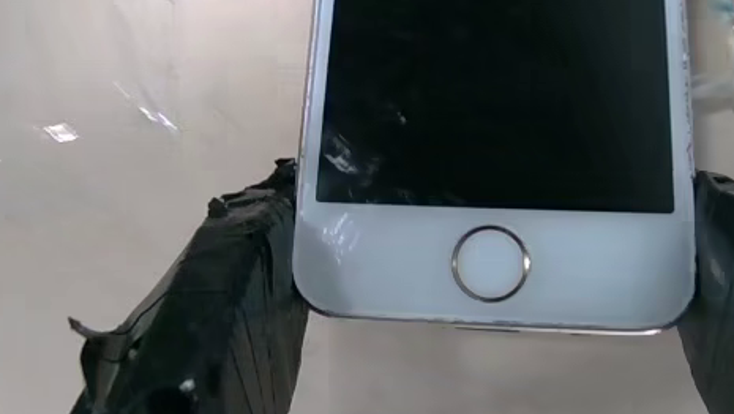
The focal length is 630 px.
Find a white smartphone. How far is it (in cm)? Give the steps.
Position in the image: (498, 149)
Edge pixels: (311, 48), (685, 48)
Apparent span = 685 - 311 = 374 px
Physical span ≈ 5.4 cm
Distance from the camera = focal length × physical span / apparent span = 630 × 5.4 / 374 = 9.1 cm
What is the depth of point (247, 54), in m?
0.123
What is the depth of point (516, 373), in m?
0.104
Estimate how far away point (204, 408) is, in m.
0.061
